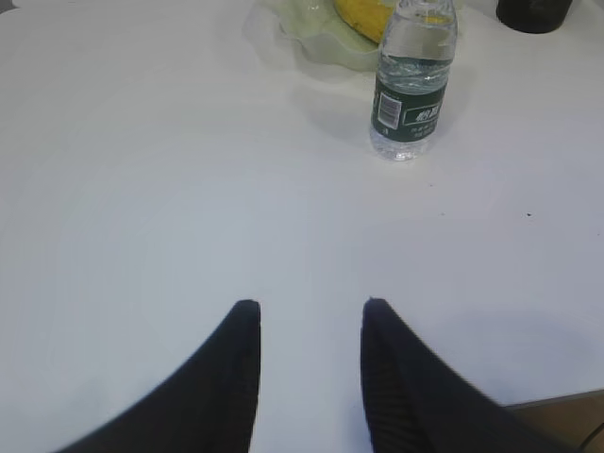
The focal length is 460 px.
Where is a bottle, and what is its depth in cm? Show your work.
Location: (420, 35)
Endpoints: (376, 74), (446, 83)
Size in pixels = √((446 - 376)² + (83 - 74)²) = 71 px
True size ≈ 5.6 cm
Depth = focal length · true size / size in pixels = 460 · 5.6 / 71 = 36.3 cm
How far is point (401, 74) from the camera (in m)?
0.363
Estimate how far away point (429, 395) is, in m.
0.076
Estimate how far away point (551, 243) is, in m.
0.384
